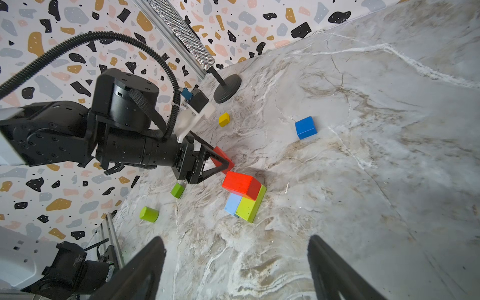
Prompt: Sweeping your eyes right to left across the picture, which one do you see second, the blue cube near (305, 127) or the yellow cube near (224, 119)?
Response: the yellow cube

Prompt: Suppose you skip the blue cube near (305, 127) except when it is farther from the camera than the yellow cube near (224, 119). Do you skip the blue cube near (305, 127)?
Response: yes

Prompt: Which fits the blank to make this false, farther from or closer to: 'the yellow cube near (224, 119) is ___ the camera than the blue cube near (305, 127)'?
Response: closer to

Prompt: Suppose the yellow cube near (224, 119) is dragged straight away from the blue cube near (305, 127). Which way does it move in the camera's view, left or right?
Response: left

